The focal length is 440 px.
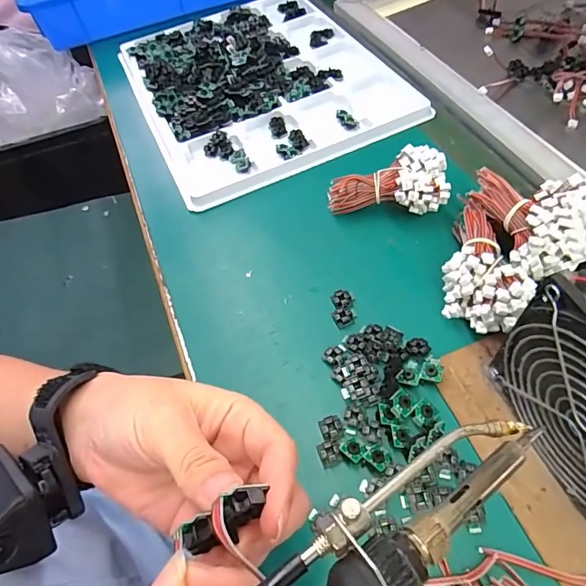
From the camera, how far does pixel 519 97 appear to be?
0.487 metres

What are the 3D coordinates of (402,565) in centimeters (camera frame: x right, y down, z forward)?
(3.0, 7.5, 12.4)

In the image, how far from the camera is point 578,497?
0.854ft

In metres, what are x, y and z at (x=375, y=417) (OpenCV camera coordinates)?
(0.056, 0.083, 0.297)

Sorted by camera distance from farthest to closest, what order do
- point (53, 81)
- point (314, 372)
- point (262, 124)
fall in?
1. point (53, 81)
2. point (262, 124)
3. point (314, 372)

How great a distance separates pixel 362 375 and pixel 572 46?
488mm

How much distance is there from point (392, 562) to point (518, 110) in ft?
1.676

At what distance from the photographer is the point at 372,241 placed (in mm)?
382

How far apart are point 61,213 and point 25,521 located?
2.628 feet

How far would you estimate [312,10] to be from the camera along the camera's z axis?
1.971 ft

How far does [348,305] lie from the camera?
0.348 m

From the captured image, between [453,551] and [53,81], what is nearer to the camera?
[453,551]

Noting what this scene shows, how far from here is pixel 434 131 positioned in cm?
45.8

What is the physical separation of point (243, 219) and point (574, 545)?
1.105 feet

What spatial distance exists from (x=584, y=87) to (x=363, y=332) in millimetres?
390

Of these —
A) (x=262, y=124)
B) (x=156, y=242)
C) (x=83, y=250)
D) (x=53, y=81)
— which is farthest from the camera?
(x=53, y=81)

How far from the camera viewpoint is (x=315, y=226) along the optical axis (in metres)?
0.398

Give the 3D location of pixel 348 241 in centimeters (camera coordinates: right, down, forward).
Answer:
(4.9, -4.7, 38.7)

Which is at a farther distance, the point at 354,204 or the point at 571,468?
the point at 354,204

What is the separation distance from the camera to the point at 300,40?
0.576 m

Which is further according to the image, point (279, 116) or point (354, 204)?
point (279, 116)

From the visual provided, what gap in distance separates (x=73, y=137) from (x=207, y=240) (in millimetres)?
692

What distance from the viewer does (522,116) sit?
1.572ft
